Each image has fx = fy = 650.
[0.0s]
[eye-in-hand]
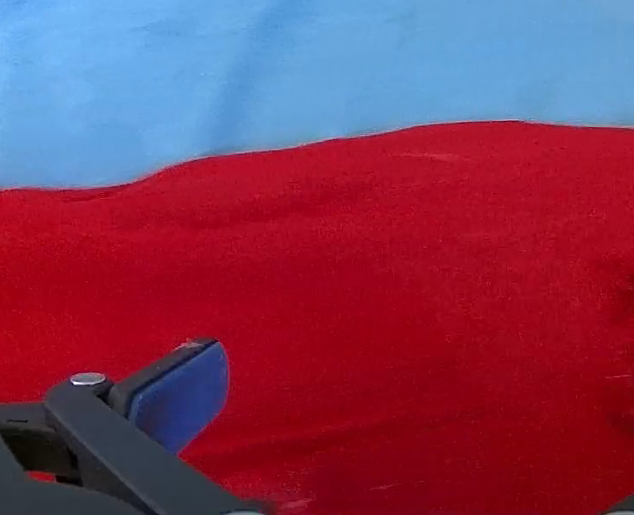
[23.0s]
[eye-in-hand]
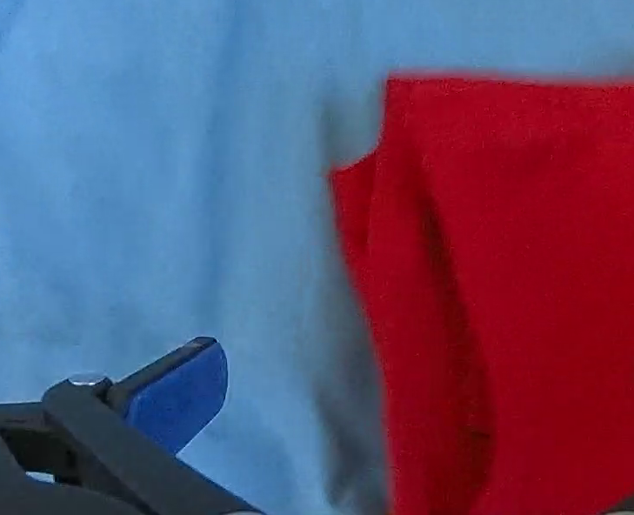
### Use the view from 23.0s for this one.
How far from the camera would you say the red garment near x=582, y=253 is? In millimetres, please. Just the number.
237

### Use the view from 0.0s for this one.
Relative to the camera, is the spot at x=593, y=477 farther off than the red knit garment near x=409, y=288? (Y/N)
N

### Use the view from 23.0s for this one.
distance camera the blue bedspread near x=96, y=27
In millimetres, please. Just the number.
303

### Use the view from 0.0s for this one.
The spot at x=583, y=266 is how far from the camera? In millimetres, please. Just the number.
223

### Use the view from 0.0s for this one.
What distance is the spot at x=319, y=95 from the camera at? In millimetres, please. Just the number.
273

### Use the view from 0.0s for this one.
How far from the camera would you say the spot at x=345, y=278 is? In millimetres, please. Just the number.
213

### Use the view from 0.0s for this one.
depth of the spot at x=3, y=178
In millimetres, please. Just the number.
228

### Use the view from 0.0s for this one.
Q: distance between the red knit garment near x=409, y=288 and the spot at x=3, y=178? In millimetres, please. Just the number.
158

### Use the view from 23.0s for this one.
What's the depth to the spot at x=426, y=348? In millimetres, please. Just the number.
223

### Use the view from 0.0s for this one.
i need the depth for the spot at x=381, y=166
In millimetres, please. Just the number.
246

